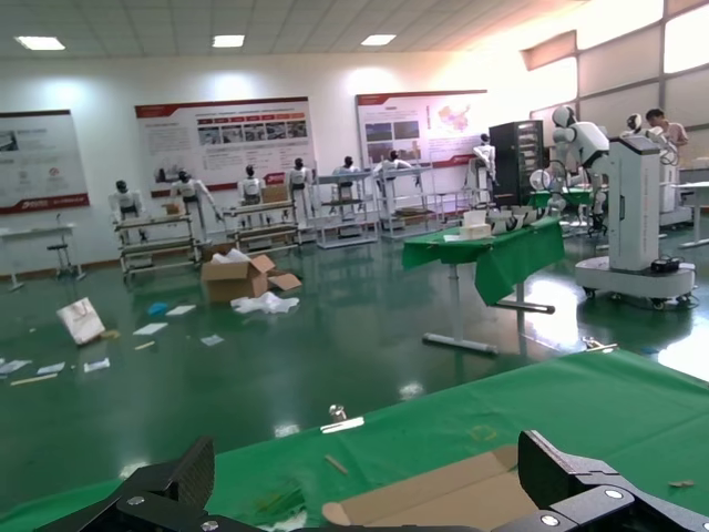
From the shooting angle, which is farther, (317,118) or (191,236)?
(317,118)

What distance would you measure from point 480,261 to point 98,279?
19.519 feet

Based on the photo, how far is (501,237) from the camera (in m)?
2.532

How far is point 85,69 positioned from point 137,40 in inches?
42.32

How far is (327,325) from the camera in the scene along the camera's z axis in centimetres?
357.7

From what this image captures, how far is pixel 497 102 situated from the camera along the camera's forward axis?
8.907 metres

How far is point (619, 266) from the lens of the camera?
10.733 ft

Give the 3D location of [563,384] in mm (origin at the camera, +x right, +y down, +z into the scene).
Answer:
(400, 227, 816)

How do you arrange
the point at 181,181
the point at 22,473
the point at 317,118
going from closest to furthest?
the point at 22,473, the point at 181,181, the point at 317,118

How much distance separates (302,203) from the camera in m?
7.730

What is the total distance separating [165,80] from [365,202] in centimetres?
405.5

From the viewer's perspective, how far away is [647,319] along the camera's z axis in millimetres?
2960

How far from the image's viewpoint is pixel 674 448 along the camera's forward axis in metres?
0.615

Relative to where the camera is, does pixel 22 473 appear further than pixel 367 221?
No

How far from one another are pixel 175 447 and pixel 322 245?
17.191ft

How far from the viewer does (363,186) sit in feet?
26.146

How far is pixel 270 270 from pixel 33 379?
2586 mm

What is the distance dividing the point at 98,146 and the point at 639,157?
7.602 m

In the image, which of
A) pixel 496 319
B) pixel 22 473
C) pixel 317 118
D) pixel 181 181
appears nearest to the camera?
pixel 22 473

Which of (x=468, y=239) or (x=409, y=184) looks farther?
(x=409, y=184)

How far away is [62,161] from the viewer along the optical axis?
22.817 ft

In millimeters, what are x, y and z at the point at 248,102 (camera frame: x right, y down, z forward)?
(-1872, -2936, 7885)

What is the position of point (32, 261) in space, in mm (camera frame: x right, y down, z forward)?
(-5125, -47, 6908)
